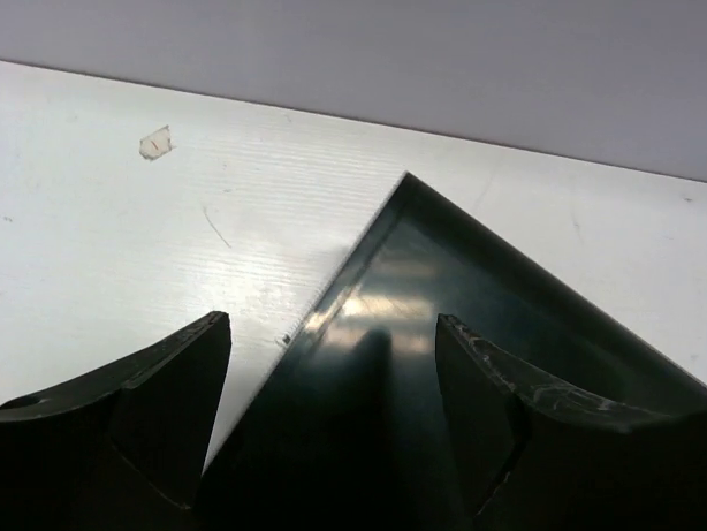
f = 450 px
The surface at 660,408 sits 191 mm from the camera.
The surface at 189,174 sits 368 mm from the camera.
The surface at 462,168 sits 413 mm from the camera.
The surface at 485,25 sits 278 mm from the camera.
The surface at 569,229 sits 420 mm from the camera.
